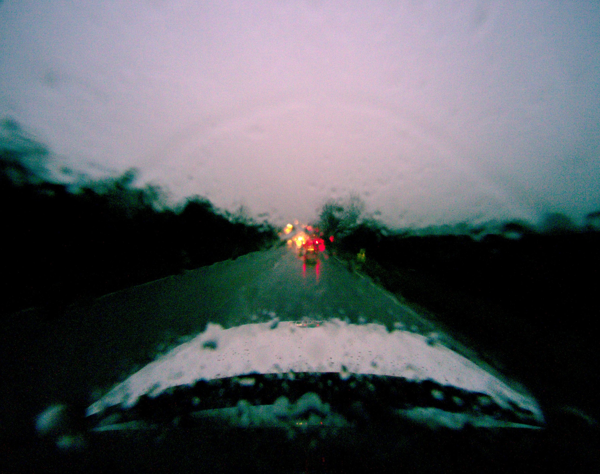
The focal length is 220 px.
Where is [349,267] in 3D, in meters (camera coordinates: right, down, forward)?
(2.22, 1.53, 10.90)

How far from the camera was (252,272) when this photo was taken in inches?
387

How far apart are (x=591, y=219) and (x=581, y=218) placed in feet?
2.89

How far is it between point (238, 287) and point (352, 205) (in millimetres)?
29203

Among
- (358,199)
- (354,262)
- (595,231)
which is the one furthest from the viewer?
(358,199)

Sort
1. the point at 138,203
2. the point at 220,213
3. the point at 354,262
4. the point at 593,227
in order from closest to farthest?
the point at 593,227, the point at 354,262, the point at 138,203, the point at 220,213

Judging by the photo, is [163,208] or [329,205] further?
[329,205]

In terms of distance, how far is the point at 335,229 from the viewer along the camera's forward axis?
1844 inches

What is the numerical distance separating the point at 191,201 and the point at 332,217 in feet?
95.7

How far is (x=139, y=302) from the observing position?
5.59 metres

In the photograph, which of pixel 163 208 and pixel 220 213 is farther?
pixel 220 213

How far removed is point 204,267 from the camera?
12.2 meters

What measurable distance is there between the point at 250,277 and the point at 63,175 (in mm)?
9693

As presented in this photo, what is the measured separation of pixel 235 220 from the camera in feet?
116

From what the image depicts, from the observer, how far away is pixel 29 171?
8.24 metres

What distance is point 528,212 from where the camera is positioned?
6.11m

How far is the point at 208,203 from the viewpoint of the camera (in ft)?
79.0

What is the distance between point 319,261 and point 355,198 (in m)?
17.9

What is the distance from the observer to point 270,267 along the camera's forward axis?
11.7 meters

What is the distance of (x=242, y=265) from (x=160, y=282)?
16.1 ft

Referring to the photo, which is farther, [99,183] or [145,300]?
[99,183]

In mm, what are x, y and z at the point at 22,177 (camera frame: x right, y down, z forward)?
(-10311, -2091, 8217)

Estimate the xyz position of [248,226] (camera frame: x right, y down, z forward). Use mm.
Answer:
(-11121, -1915, 44983)
